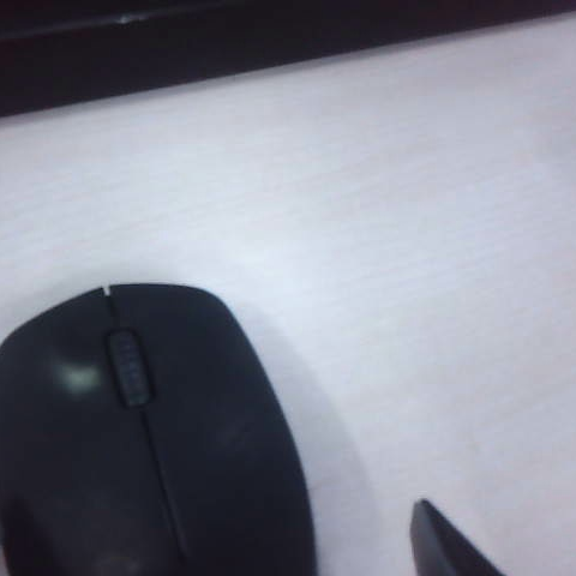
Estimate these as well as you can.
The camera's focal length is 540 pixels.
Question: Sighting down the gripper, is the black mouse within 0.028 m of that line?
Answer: Yep.

